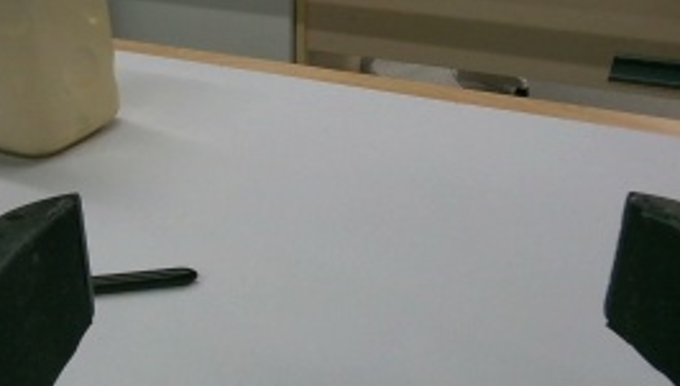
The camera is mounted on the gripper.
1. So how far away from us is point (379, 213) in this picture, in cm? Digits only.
27.9
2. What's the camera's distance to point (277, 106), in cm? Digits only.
39.9
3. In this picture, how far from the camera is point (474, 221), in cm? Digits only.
27.7
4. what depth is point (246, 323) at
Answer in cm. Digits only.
20.7
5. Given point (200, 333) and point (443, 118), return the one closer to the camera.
point (200, 333)
